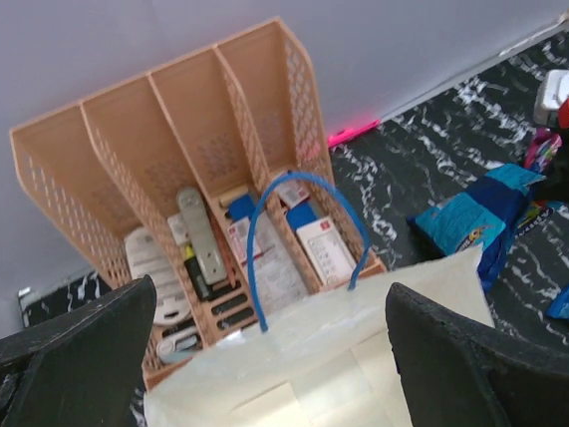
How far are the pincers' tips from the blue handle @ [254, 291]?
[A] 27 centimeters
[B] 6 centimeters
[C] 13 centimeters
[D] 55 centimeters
C
